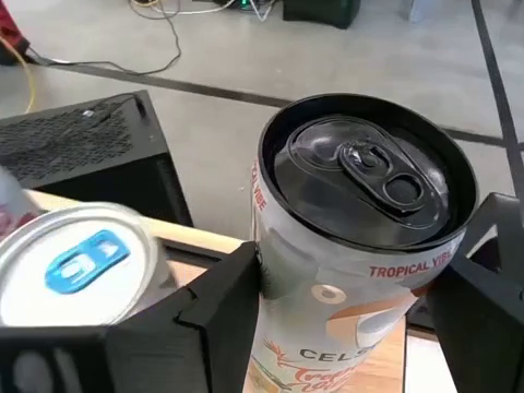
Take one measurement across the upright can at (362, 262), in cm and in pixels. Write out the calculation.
True span ≈ 8.0 cm
Edge pixels: (361, 362), (366, 96)
Span in pixels = √((366 - 361)² + (362 - 96)²) = 266 px
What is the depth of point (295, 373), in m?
0.113
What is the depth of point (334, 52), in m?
2.097
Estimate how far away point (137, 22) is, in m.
2.159
